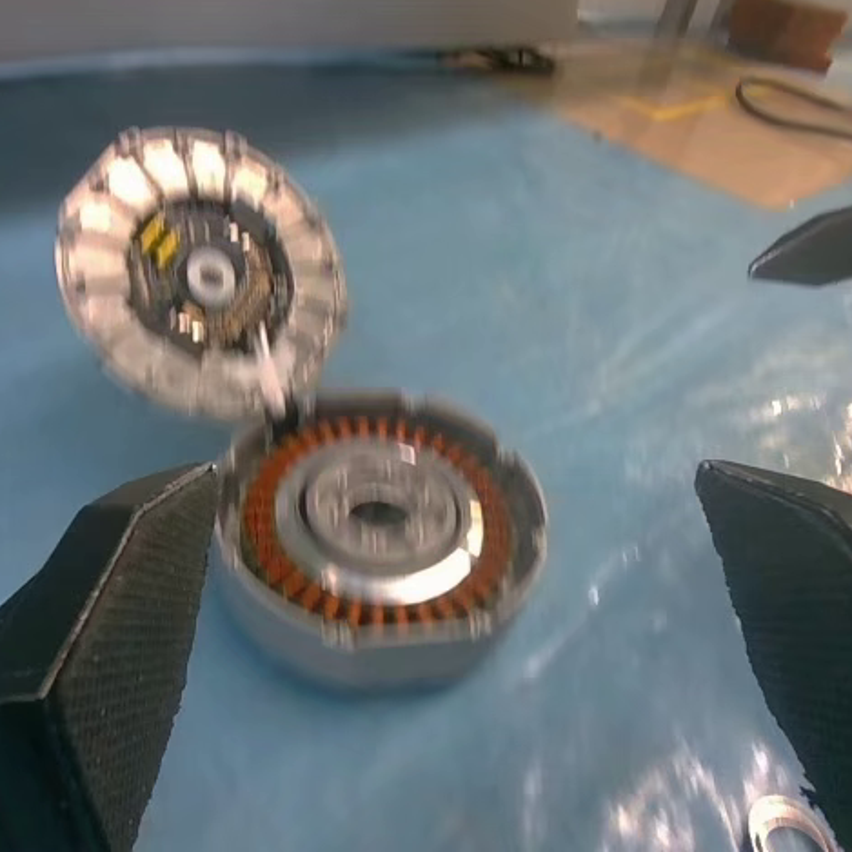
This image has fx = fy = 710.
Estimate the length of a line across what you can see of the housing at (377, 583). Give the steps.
Physical size ~ 8.6 cm
Opposite edges: (377, 395), (377, 689)
Apparent size = 689 - 395 = 294 px
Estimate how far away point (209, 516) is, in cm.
10.3
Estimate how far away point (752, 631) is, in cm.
9.1
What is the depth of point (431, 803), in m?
0.17
